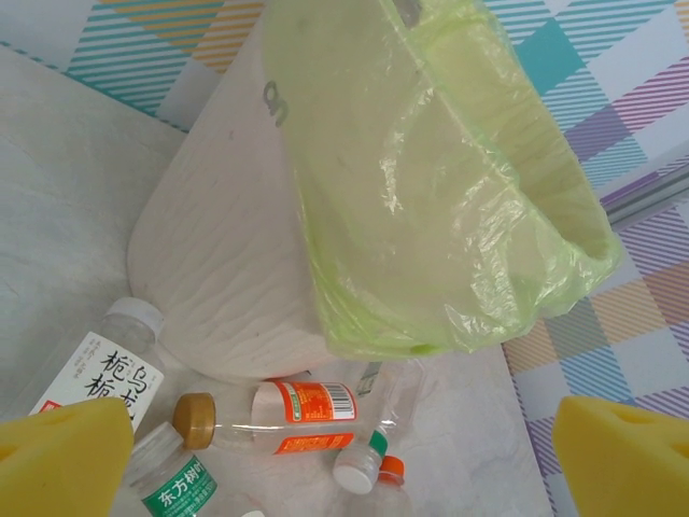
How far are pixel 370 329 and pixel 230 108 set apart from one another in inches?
5.76

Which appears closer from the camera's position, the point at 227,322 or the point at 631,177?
the point at 227,322

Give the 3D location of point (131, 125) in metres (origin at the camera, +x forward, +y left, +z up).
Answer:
(0.430, 0.212, 0.138)

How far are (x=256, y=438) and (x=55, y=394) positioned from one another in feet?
0.484

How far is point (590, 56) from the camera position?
1.551 ft

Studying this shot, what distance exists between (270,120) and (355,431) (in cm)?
28.4

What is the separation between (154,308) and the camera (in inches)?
12.60

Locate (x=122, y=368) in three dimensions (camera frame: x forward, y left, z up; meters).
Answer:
(0.273, 0.141, -0.071)

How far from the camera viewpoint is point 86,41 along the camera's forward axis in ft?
1.292

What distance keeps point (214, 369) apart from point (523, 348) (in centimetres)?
65.1

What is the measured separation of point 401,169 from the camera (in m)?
0.168

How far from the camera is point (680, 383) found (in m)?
0.621

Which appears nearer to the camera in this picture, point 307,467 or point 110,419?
point 110,419

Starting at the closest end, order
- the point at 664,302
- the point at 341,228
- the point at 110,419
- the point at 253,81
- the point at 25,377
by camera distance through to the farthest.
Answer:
the point at 110,419
the point at 341,228
the point at 253,81
the point at 25,377
the point at 664,302

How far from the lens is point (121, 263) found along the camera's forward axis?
1.172ft

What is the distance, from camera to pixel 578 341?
2.419ft

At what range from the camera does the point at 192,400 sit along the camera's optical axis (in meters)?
0.307

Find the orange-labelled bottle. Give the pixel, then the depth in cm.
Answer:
(292, 414), 33.6 cm

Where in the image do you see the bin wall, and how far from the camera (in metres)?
(216, 260), 0.263 metres
